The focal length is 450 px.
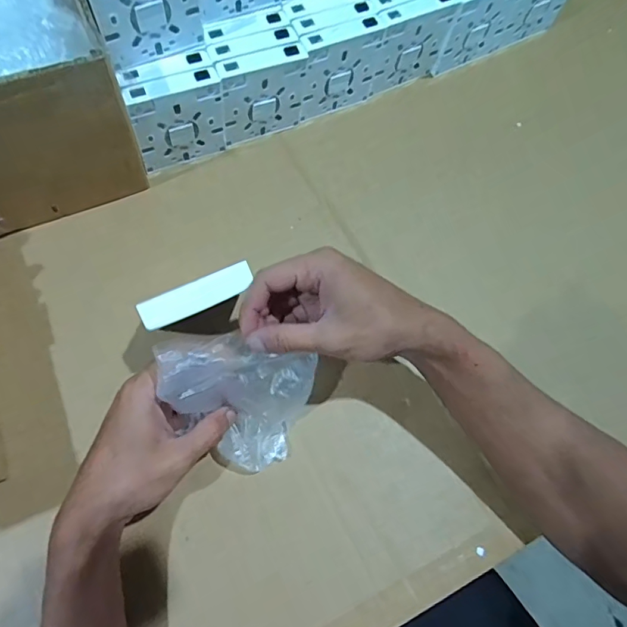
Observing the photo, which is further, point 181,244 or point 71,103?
point 181,244

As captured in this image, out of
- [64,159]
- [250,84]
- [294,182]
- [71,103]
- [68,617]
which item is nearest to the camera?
[68,617]

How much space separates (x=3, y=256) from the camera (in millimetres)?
402

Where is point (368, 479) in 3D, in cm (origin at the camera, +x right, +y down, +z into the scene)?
(4.3, 13.6, 37.1)

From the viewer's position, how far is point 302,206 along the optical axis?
0.463 metres

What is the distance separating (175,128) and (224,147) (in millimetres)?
63

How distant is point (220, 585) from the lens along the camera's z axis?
328mm

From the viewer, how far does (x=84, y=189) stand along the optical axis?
41.0cm

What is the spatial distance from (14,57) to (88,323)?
0.687 ft

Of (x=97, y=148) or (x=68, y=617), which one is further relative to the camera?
(x=97, y=148)

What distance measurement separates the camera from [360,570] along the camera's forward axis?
344 millimetres

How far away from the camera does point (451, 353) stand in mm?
313

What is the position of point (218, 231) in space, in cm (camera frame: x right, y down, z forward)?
(-10.2, -8.5, 46.9)

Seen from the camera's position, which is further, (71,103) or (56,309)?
(56,309)

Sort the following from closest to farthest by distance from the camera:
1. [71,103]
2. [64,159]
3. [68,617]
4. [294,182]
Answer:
[68,617]
[71,103]
[64,159]
[294,182]

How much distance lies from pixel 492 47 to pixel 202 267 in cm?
42.9

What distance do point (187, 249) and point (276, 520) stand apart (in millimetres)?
273

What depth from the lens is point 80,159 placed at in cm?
37.9

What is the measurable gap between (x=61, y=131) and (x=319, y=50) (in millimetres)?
245

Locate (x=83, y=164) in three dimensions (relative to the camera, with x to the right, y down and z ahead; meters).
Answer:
(-0.203, -0.130, 0.384)

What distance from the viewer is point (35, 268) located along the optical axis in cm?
40.3

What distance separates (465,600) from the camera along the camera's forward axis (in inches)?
16.04

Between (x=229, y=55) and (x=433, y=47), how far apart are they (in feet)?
0.772
